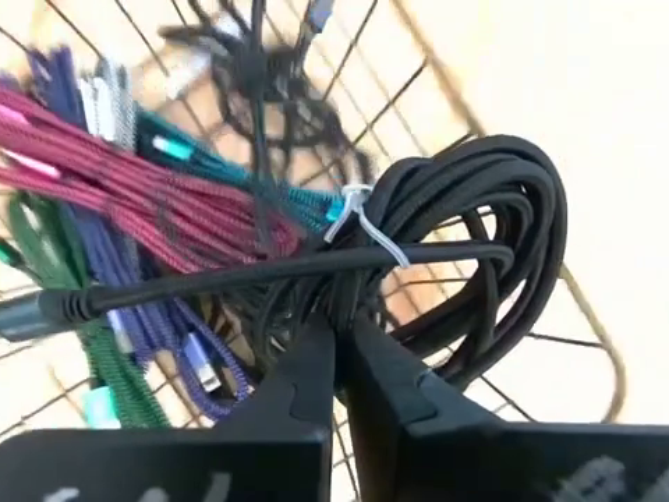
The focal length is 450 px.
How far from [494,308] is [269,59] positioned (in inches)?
7.95

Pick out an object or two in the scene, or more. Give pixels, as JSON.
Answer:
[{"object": "white tie", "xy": [382, 241]}, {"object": "black coiled cable", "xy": [481, 223]}]

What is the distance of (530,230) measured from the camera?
0.431ft

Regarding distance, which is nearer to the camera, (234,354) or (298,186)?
(234,354)

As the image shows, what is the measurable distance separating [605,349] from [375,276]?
0.244m

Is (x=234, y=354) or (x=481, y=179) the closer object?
(x=481, y=179)

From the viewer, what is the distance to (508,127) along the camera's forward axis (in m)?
0.280

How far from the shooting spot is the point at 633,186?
0.288m

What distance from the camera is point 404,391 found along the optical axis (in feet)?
0.228

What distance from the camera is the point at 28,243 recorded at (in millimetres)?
235

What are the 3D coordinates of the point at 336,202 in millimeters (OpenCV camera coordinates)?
(0, -27, 254)

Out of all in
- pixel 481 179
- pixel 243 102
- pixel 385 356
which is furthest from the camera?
pixel 243 102

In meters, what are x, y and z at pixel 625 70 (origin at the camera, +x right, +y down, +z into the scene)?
(0.173, -0.108, 0.285)

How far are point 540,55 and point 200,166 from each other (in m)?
0.212

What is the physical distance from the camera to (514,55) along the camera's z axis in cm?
27.9

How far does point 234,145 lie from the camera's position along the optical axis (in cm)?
26.5

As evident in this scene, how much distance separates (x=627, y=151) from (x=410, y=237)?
24.1cm

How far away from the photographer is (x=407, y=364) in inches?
3.09
